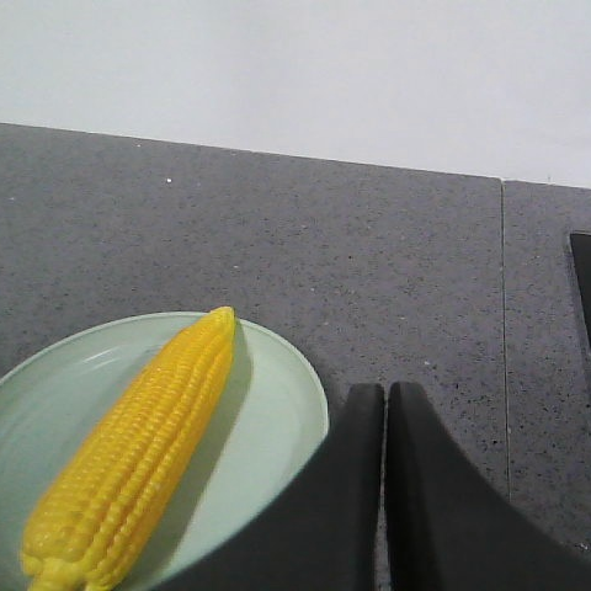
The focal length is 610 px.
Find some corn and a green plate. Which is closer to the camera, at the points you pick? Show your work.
Corn: pixel (88, 530), depth: about 25.9 cm
Green plate: pixel (269, 424), depth: about 36.0 cm
Depths: 25.9 < 36.0
Closer to the camera: corn
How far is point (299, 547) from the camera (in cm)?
6.6
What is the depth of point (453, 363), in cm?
42.0
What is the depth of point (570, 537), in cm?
31.8
